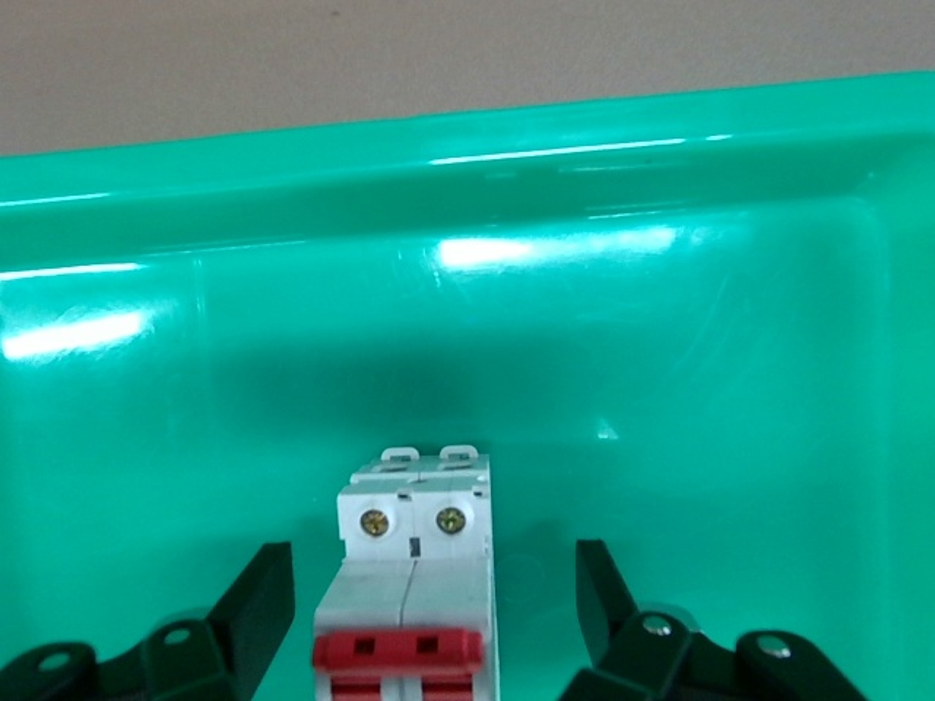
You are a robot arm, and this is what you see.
1. in the cam frame, jaws up or down toward the green tray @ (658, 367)
Up.
2. How far is the circuit breaker from the end effector fingertips in millimetres?
About 39 millimetres.
